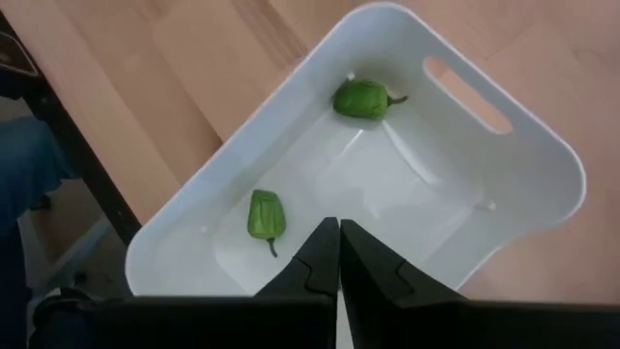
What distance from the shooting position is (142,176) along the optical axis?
248 mm

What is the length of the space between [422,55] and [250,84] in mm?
131

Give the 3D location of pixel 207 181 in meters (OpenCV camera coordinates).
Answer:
(-0.058, 0.003, 0.175)

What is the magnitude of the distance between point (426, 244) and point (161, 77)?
9.48 inches

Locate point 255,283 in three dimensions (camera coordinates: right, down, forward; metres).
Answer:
(-0.042, 0.080, 0.234)

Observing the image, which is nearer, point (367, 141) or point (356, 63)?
point (356, 63)

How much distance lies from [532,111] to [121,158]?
311 mm

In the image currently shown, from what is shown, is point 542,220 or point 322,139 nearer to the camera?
point 542,220

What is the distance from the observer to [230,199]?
0.228 metres

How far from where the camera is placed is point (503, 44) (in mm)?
222

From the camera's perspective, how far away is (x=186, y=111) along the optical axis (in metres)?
0.247

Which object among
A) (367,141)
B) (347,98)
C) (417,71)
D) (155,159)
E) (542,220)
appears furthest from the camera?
(155,159)

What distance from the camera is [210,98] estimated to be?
0.804ft

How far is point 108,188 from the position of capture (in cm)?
25.1

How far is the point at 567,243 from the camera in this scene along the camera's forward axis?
0.692 feet

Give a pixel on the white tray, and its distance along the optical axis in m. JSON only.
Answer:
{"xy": [542, 166], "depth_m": 0.151}

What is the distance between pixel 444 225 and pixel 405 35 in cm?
12.9

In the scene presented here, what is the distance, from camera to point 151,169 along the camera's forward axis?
0.248 meters
